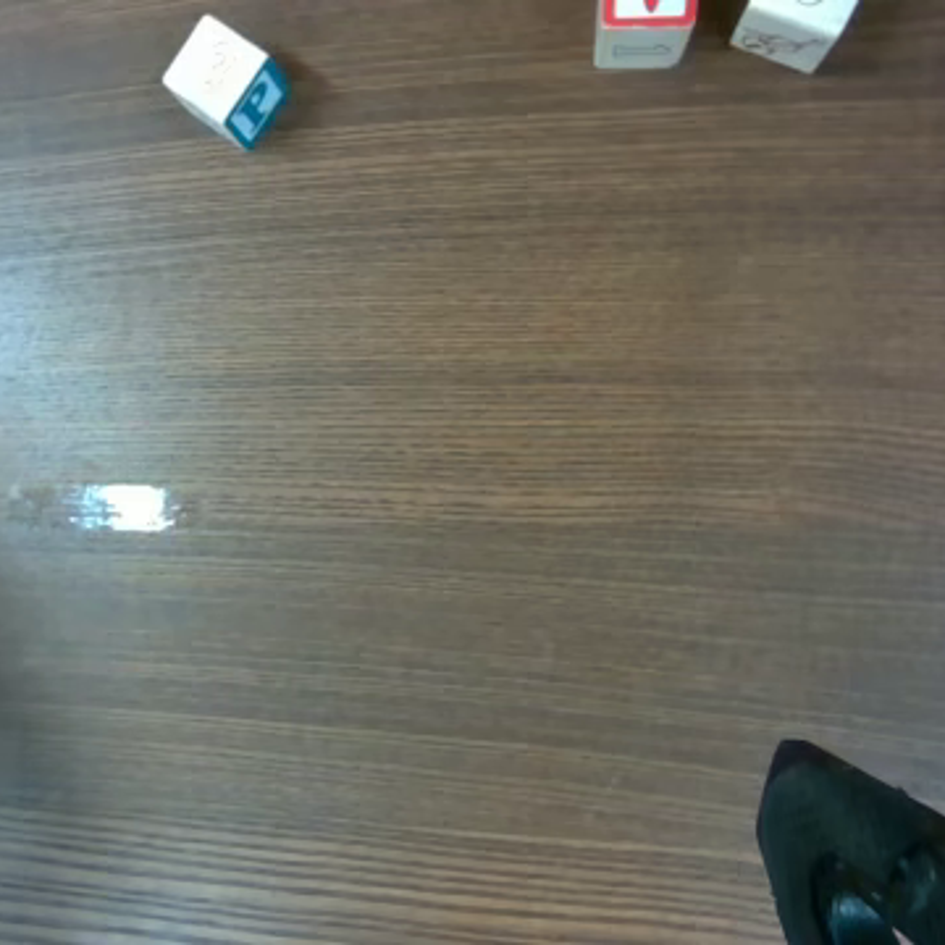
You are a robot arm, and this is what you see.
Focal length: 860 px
- From the camera's view, does putting your hand on the left side of the cream cube at (641, 38) and pushing move the cream cube at (641, 38) toward the blue-marked cube at (229, 82)?
- no
- If the arm picks up objects in order from the left of the image to the right, which does it grab first, the blue-marked cube at (229, 82) or the cream cube at (641, 38)?
- the blue-marked cube
